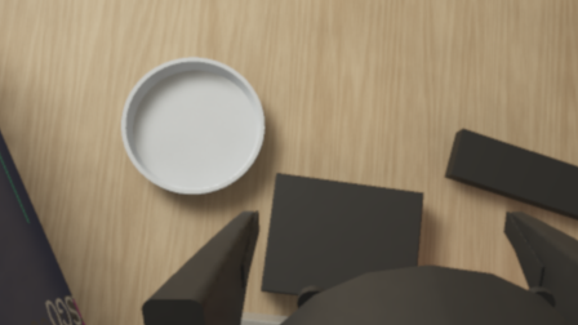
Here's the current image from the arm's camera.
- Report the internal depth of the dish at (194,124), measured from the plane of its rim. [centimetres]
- ~0.7cm
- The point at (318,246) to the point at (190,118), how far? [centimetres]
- ~7.6cm
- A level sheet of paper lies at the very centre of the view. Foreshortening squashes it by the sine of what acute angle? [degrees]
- ~80 degrees
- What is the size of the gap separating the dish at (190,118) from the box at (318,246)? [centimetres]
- ~1.1cm
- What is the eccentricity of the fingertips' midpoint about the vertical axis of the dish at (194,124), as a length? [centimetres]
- ~7.4cm
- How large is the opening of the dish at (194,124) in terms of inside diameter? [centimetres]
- ~5.4cm
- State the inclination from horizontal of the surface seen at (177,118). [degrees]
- ~0 degrees
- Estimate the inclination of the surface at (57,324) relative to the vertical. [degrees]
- ~0 degrees
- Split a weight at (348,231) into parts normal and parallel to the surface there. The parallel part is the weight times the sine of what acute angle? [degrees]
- ~0 degrees
